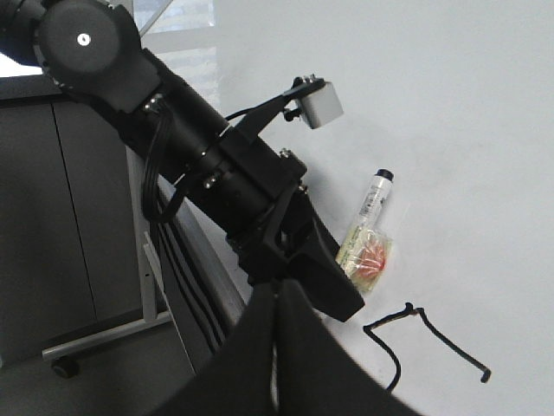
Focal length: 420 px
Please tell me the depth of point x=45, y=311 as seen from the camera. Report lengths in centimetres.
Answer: around 114.9 centimetres
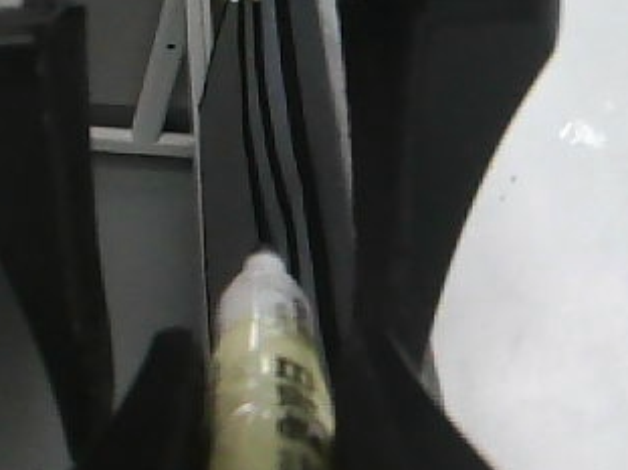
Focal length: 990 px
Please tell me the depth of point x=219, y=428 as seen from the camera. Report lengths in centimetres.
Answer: around 9.6 centimetres
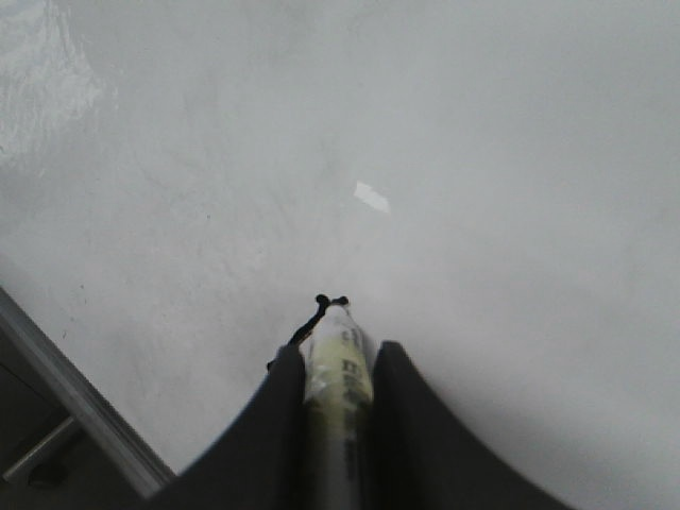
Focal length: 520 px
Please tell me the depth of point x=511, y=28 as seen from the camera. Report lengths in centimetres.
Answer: around 15.3 centimetres
